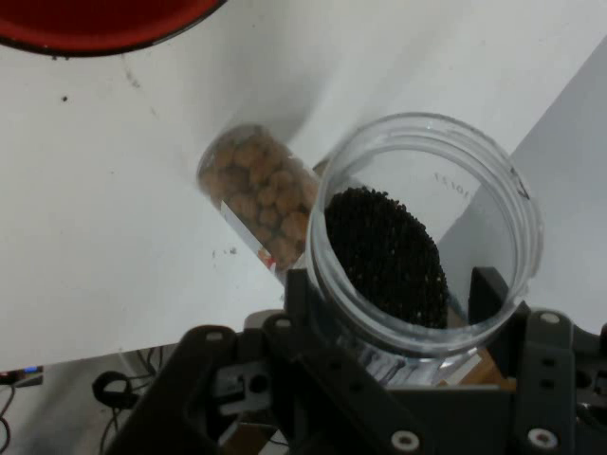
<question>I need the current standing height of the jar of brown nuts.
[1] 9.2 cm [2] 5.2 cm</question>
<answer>1</answer>
